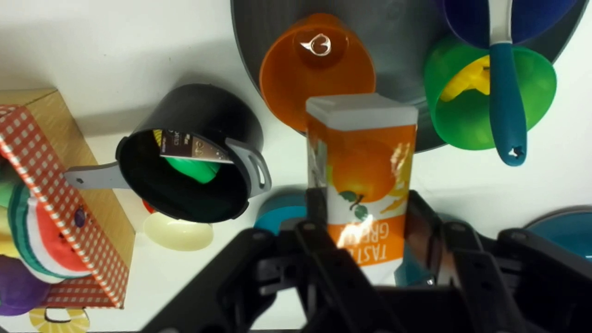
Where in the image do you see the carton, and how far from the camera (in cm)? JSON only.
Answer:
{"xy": [365, 171], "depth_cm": 14.7}

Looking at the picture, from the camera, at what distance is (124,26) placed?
0.983 ft

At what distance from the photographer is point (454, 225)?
12.7cm

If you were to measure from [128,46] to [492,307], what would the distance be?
1.109ft

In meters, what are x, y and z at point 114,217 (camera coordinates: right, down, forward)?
(-0.227, 0.063, 0.422)

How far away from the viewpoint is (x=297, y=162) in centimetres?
38.3

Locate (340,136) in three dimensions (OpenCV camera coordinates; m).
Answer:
(0.018, -0.013, 0.141)

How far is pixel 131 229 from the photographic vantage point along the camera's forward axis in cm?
46.4

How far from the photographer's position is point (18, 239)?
323mm

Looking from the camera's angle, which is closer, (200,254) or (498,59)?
(498,59)

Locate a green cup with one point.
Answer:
[439, 111]

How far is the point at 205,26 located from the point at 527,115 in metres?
0.263

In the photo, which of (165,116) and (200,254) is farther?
(200,254)

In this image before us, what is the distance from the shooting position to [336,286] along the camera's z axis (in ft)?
0.288

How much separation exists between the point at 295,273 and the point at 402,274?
31.8 centimetres

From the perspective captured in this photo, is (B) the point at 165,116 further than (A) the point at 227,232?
No

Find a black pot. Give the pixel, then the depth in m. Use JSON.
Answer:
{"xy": [208, 104], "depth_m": 0.294}

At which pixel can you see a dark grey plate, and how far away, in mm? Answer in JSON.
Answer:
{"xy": [397, 50], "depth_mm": 297}

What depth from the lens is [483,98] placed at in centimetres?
27.4

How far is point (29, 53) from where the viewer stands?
0.322 meters

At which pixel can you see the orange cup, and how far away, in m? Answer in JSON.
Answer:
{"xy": [286, 78], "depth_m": 0.278}

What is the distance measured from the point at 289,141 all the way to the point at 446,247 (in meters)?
0.267

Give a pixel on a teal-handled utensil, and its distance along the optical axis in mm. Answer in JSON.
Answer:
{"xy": [508, 96], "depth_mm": 193}
